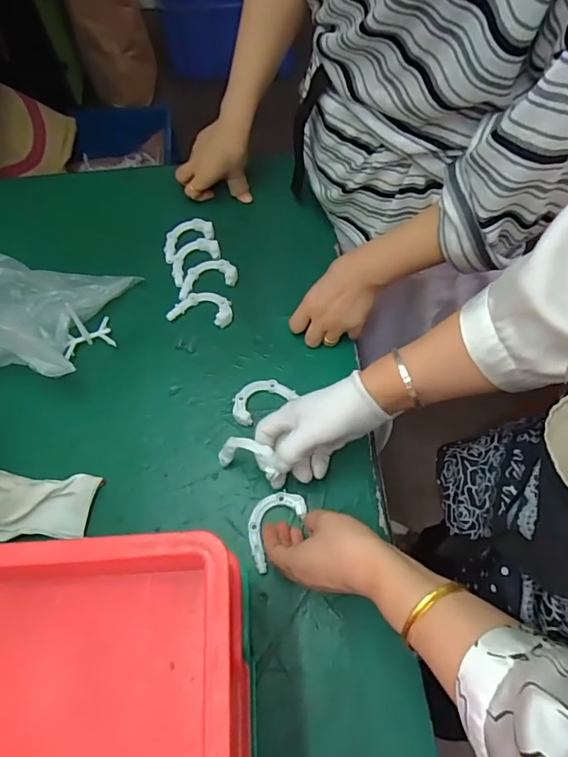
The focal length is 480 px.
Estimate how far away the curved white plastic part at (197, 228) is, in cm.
66.5
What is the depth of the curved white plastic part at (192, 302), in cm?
62.2
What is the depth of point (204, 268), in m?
0.632
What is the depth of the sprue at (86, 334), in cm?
58.3
